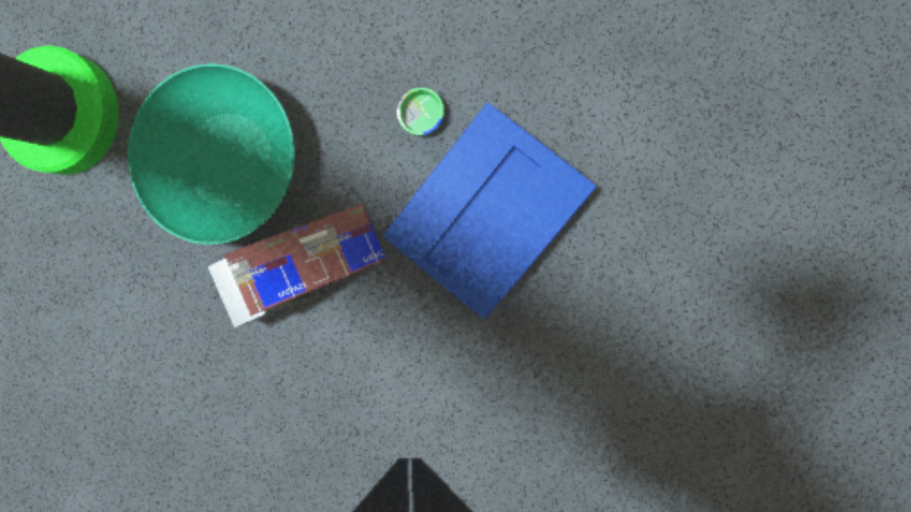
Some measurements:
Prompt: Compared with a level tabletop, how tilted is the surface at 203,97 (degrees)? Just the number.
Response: 39

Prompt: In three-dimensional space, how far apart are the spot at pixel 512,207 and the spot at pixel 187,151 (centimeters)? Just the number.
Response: 23.2

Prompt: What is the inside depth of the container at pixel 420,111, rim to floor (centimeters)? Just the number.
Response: 0.9

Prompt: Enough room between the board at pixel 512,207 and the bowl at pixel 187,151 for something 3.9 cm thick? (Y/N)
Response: Y

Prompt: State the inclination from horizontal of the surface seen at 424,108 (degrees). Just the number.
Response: 1

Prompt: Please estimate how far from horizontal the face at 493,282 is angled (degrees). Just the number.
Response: 0

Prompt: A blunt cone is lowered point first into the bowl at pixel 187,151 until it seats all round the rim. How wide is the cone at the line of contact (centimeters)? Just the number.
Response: 11.5

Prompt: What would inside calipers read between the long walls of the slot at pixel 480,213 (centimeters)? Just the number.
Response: 2.1

